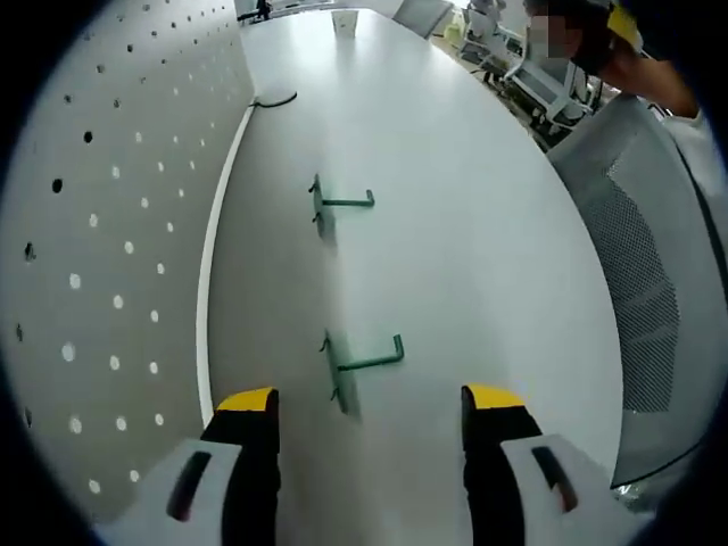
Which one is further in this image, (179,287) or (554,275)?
(554,275)

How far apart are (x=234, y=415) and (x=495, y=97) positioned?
0.463m

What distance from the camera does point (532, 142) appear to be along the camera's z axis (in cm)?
21.9

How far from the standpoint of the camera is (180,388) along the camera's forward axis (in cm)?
9.1

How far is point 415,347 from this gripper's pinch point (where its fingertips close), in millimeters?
33

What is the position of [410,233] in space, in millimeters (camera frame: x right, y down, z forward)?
(28, -30, 159)

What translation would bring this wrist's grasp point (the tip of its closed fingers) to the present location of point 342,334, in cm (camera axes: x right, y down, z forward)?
(-1.2, -1.8, 1.0)

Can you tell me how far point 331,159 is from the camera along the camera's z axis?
7.18 inches

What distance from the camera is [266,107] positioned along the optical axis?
219 millimetres

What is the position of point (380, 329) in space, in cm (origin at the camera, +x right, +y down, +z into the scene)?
(0.7, 3.0, 13.6)

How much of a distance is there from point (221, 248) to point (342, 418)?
14.0 cm

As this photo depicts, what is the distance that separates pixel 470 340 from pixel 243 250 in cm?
16.0

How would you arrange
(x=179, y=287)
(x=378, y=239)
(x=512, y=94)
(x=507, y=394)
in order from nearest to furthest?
1. (x=507, y=394)
2. (x=179, y=287)
3. (x=378, y=239)
4. (x=512, y=94)

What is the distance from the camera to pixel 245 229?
156 mm

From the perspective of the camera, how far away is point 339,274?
0.483 feet

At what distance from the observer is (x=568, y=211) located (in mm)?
180

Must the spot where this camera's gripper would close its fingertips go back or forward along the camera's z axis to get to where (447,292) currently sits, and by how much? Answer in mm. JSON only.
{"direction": "forward", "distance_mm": 21}

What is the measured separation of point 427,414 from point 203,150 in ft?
0.773

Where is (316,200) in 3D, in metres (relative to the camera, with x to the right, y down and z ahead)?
(-0.035, -0.052, 0.155)

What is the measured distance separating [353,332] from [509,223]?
14.7cm

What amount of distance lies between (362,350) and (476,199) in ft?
0.474

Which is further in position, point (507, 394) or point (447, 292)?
point (447, 292)

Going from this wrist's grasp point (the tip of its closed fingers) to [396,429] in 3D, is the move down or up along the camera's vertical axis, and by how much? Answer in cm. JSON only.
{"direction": "down", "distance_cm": 3.5}

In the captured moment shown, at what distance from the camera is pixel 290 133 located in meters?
0.197

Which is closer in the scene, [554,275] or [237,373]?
[237,373]

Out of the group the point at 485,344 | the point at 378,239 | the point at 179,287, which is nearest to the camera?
the point at 179,287

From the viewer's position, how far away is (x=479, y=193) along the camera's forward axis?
0.176 metres
